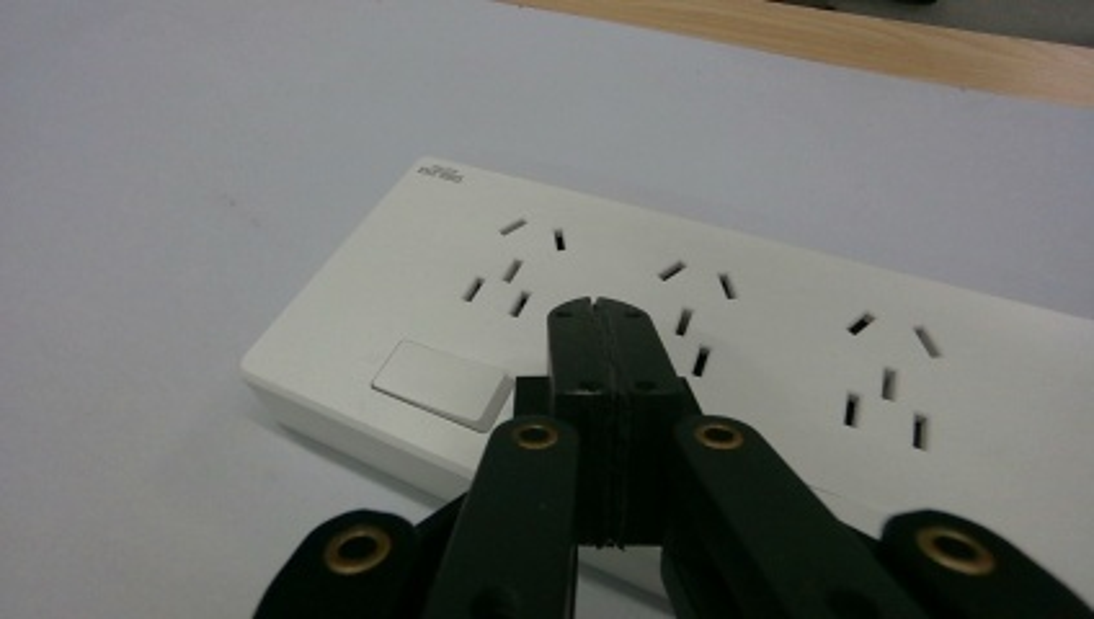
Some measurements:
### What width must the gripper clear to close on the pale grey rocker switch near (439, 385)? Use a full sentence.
A grasp on the pale grey rocker switch near (439, 385) requires a jaw opening of about 1.2 cm.

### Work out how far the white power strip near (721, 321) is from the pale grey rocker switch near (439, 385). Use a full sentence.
The white power strip near (721, 321) and the pale grey rocker switch near (439, 385) are 6.4 cm apart.

